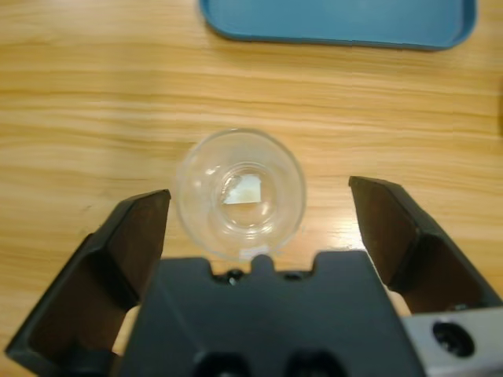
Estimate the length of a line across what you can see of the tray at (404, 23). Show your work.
Real size ≈ 22.7 cm
Opposite edges: (210, 25), (474, 25)
Size in the image = 474 − 210 = 264 px
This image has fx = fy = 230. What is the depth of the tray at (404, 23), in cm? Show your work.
Distance = focal length × real size / size in the image = 230 × 22.7 / 264 = 19.8 cm
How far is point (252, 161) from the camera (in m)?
0.21
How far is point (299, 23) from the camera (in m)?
0.20
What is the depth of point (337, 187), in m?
0.21
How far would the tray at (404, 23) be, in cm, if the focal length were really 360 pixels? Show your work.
Distance = focal length × real size / size in the image = 360 × 22.7 / 264 = 31.0 cm
